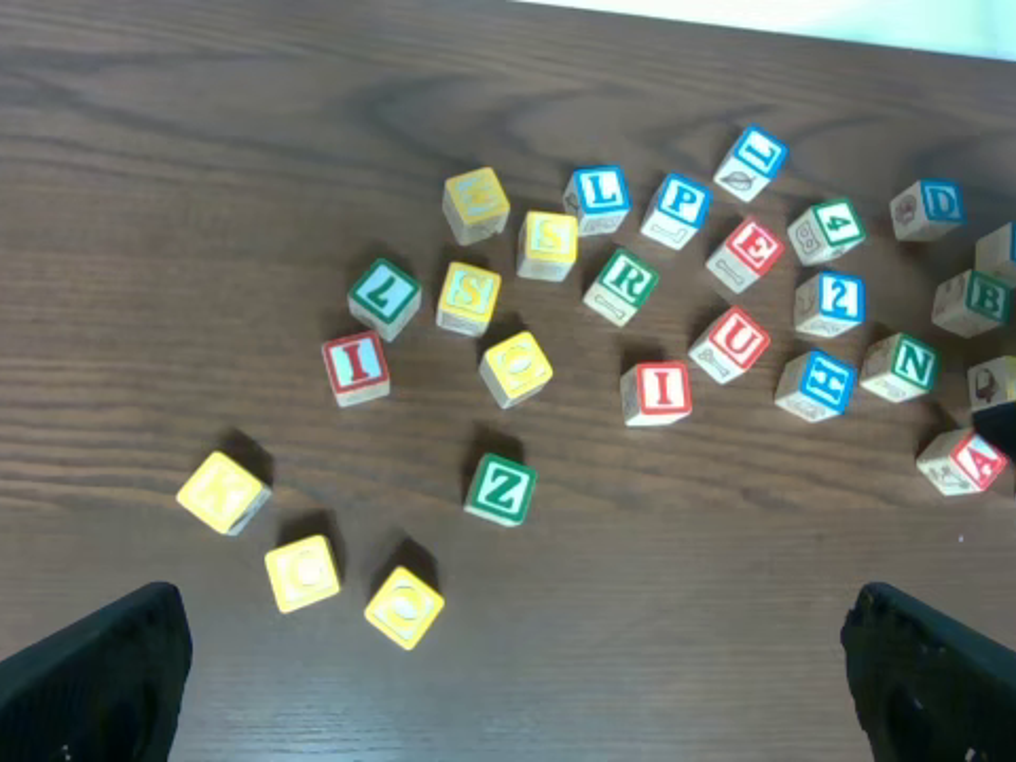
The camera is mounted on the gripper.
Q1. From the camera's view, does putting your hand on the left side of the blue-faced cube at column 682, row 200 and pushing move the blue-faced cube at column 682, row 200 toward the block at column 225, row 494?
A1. no

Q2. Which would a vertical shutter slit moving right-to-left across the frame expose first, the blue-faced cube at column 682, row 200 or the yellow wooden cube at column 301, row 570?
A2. the blue-faced cube

